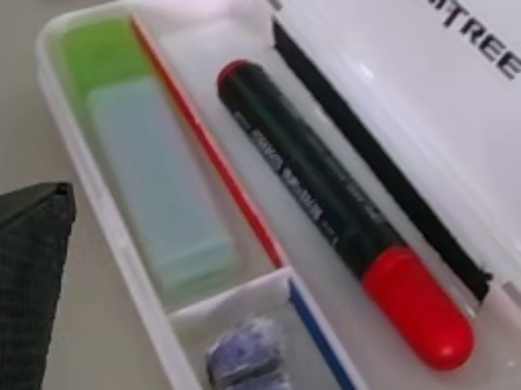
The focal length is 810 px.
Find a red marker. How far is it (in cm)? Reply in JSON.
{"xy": [369, 244], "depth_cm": 23.1}
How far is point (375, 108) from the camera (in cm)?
27.5
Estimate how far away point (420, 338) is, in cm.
21.5
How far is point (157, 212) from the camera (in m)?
0.247
